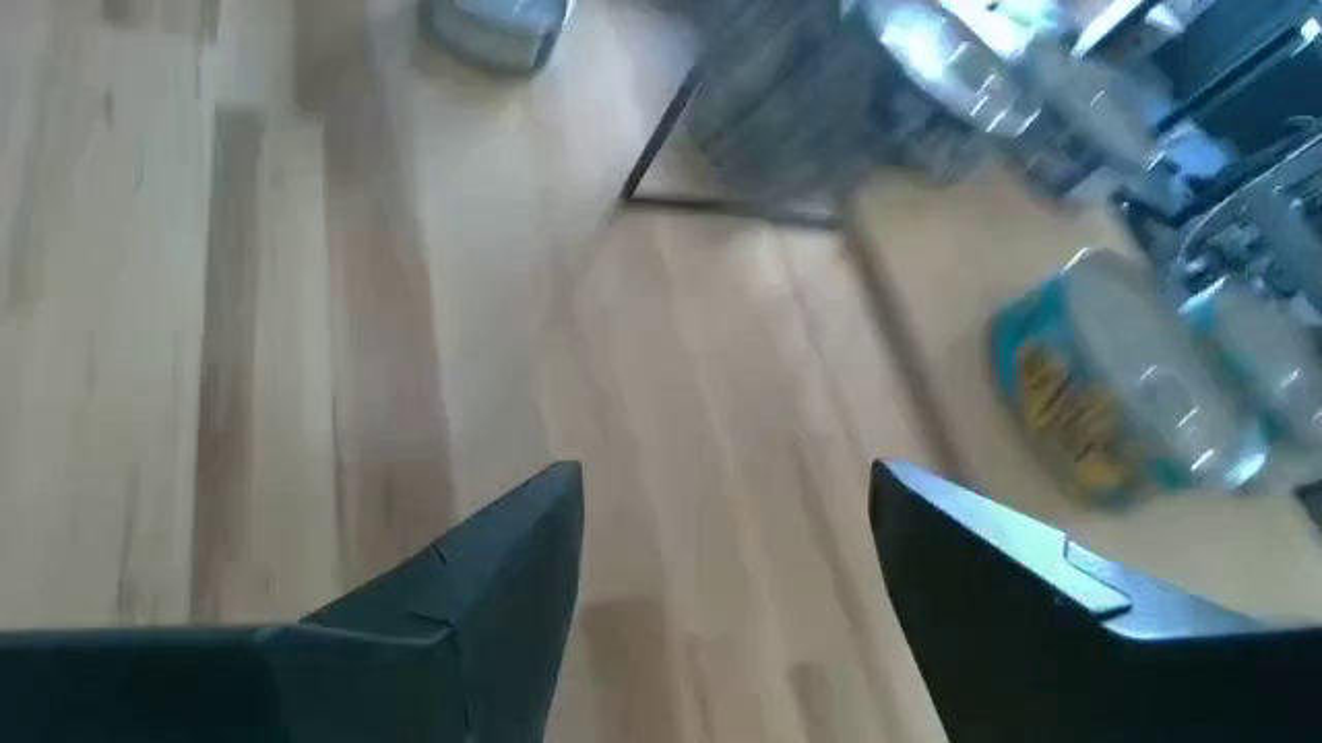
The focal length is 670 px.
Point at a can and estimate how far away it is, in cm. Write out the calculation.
Position in the image: (1137, 420)
Edges: (1041, 286), (1185, 485)
Apparent size = √((1185 - 1041)² + (485 - 286)²) = 246 px
Actual size ≈ 7.3 cm
Depth = focal length × actual size / apparent size = 670 × 7.3 / 246 = 19.9 cm
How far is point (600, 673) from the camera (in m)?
0.27
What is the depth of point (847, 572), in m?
0.35
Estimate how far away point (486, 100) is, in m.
0.39
